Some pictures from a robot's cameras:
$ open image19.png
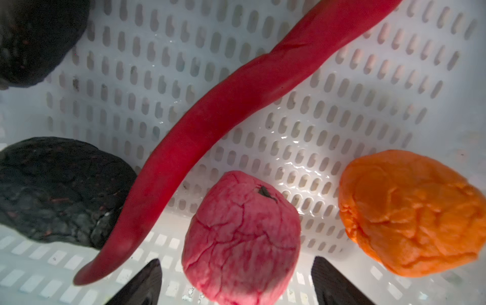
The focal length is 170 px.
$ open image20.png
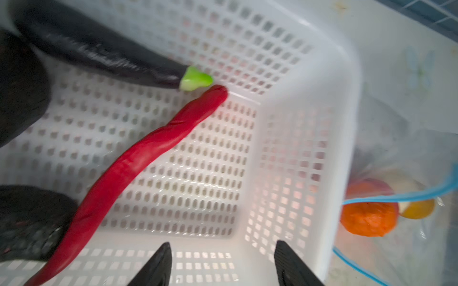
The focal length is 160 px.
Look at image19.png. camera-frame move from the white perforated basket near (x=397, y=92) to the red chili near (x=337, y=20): 57mm left, 22mm up and 28mm back
